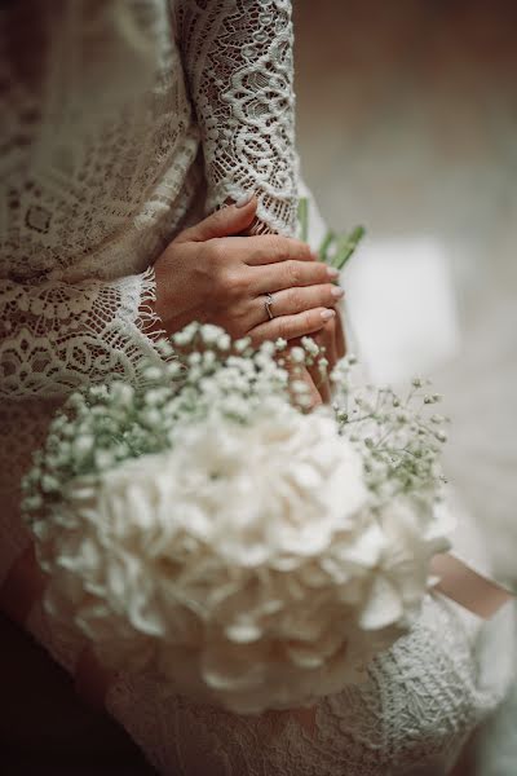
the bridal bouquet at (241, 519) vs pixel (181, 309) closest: The bridal bouquet at (241, 519).
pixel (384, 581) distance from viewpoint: 57.3 centimeters.
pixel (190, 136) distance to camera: 79.2 centimeters.
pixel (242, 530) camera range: 54.7 centimeters.
